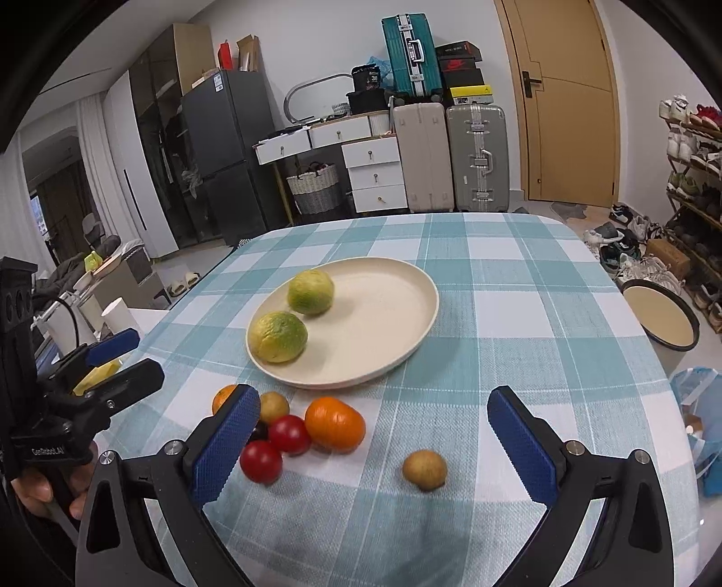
(1) How far back from the lens is pixel (505, 247)? Round it.
Solution: The distance from the camera to pixel (505, 247) is 38 cm.
(2) Camera-to-pixel (516, 432) range? Round it.
Solution: In this image, the depth of pixel (516, 432) is roughly 8 cm.
(3) Which one's nearer, pixel (232, 423) or pixel (260, 201)?
Solution: Of pixel (232, 423) and pixel (260, 201), nearest the camera position is pixel (232, 423).
(4) Could you check which is nearer to the camera, pixel (250, 405) or pixel (382, 447)?
Solution: From the camera's viewpoint, the closer of pixel (250, 405) and pixel (382, 447) is pixel (250, 405).
